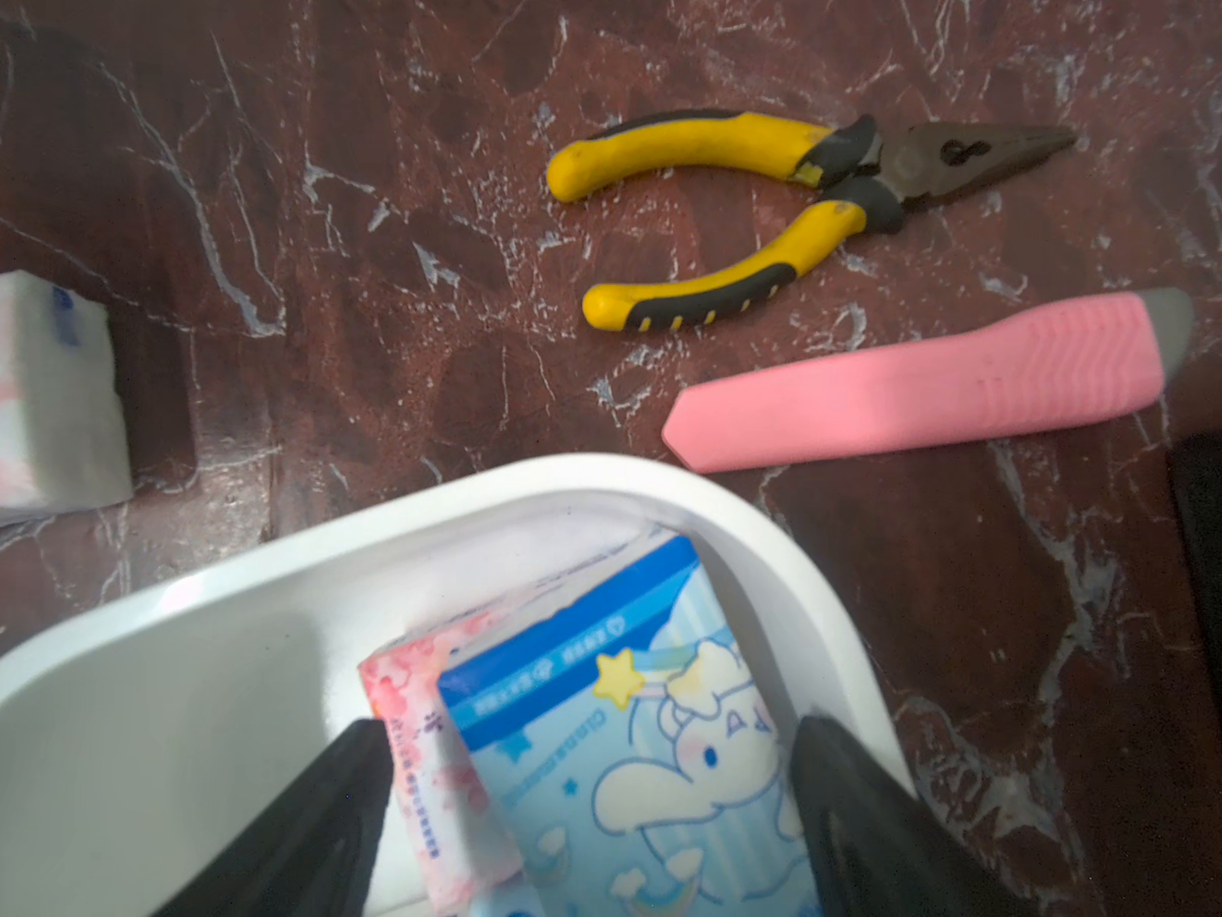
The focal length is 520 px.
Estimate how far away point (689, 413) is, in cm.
14.7
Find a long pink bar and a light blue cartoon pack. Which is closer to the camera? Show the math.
Long pink bar: pixel (1058, 367), depth ≈ 14.5 cm
Light blue cartoon pack: pixel (610, 714), depth ≈ 9.0 cm
Compare the depths: 9.0 < 14.5
Closer: light blue cartoon pack
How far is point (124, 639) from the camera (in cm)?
8.2
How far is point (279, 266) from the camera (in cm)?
15.0
